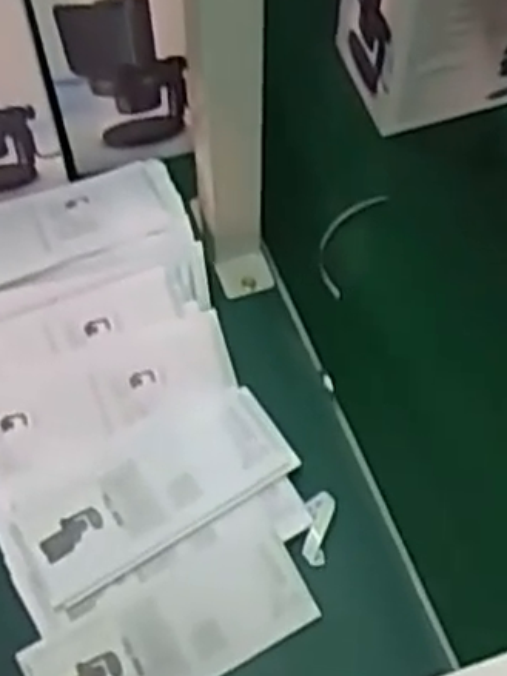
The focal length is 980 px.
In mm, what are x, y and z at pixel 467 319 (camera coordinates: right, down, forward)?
(173, -15, 780)

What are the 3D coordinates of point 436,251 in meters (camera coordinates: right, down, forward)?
(0.153, -0.072, 0.808)

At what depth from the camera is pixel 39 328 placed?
0.703m

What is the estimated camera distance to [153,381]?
71.3 centimetres

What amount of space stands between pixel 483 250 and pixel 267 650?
1.217 ft

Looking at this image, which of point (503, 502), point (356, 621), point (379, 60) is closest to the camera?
point (356, 621)

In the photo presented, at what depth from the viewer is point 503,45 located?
0.783m

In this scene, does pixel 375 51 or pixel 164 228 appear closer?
pixel 164 228

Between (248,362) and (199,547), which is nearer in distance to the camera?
(199,547)

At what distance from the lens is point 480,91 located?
0.832 meters

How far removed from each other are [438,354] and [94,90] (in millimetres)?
332

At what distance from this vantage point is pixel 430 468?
29.42 inches

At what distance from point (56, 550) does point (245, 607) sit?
0.131m

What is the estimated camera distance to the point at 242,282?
2.528 feet

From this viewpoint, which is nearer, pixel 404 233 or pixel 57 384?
pixel 57 384

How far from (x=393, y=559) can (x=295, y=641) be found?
0.089 metres

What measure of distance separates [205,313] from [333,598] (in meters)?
0.220

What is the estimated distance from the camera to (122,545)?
0.656m

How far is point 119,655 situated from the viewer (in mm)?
629

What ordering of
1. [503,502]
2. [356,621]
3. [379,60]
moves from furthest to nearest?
[379,60], [503,502], [356,621]

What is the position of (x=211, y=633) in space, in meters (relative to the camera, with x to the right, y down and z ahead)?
(-0.026, 0.191, 0.636)

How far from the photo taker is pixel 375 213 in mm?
821

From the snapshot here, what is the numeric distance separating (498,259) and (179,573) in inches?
14.45
